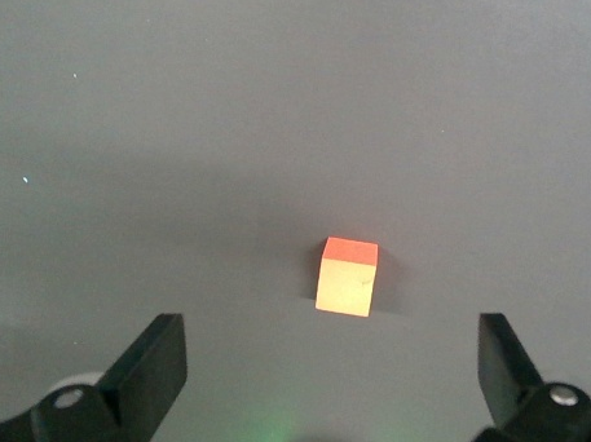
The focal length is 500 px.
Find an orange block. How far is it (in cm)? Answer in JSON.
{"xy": [349, 261], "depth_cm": 54.1}
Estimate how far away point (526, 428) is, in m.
0.096
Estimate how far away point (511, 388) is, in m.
0.115
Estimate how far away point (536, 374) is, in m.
0.114
